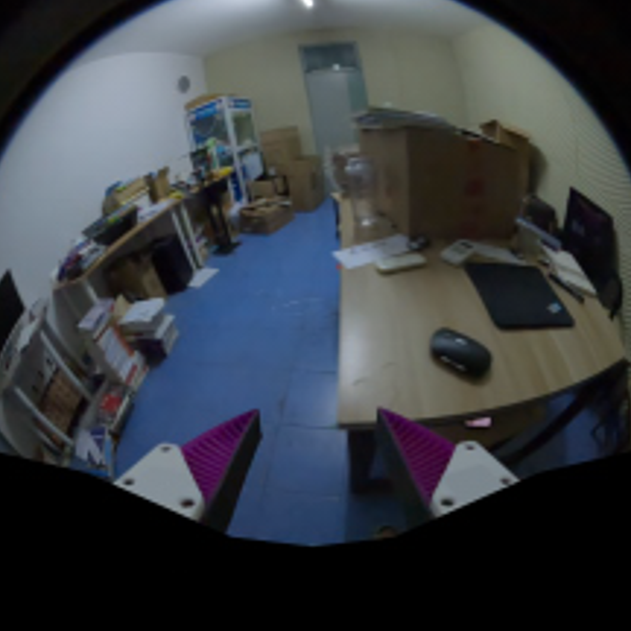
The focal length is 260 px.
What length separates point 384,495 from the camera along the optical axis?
74.5 centimetres

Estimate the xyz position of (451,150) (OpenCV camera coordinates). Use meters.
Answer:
(0.336, -0.406, 0.461)

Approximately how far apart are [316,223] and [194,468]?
113.78 inches

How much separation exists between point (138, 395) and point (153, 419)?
23.8 cm

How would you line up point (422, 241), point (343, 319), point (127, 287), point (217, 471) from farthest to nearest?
point (127, 287) → point (422, 241) → point (343, 319) → point (217, 471)

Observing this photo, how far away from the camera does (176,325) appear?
65.75 inches

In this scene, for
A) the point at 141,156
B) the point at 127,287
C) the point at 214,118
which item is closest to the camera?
the point at 127,287

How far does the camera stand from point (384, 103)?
2.66m

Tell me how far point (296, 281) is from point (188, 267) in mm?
1051

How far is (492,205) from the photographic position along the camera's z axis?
0.55m

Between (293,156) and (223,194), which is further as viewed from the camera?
(293,156)

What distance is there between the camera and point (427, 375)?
12.77 inches

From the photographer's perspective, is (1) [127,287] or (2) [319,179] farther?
(2) [319,179]

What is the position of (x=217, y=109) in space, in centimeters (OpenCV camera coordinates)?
(-126.1, -267.2, 228.1)

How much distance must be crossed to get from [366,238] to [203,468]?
67.1cm

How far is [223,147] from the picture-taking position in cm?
260.6

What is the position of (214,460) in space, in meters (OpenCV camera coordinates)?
(-0.045, 0.065, 0.095)

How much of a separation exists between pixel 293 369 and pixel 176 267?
141.1cm

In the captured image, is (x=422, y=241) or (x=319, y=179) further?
(x=319, y=179)

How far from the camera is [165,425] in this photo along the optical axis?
1055 millimetres

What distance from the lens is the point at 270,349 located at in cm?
140.9

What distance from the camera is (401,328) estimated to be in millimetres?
399

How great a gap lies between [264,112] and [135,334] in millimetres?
3596
